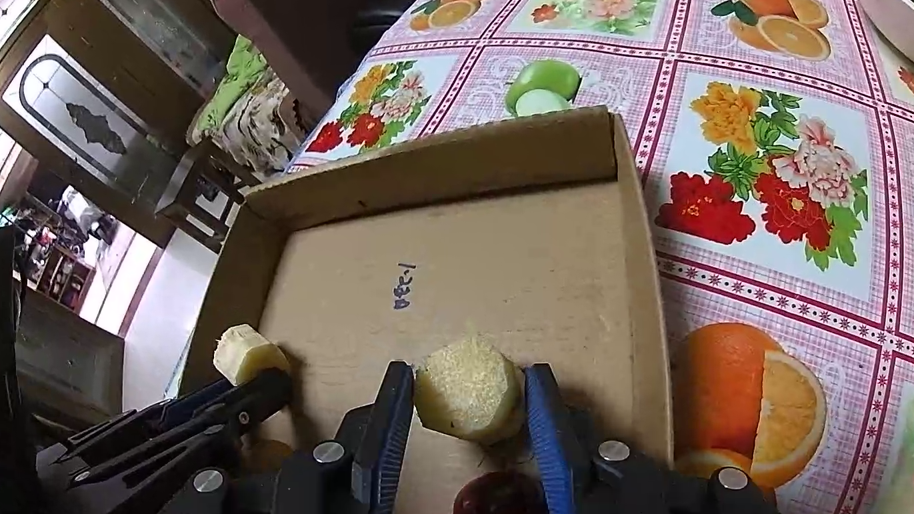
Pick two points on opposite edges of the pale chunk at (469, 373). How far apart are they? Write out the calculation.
True size ≈ 3.1 cm
Edges: (469, 336), (469, 440)
Apparent size = 440 - 336 = 104 px
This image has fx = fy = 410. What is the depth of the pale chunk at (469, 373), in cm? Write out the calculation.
Distance from the camera = focal length · true size / apparent size = 410 · 3.1 / 104 = 12.2 cm
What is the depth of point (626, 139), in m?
0.126
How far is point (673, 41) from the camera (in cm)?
18.2
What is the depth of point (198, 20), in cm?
213.2
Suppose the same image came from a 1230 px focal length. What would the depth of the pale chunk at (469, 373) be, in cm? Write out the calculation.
Distance from the camera = focal length · true size / apparent size = 1230 · 3.1 / 104 = 36.7 cm
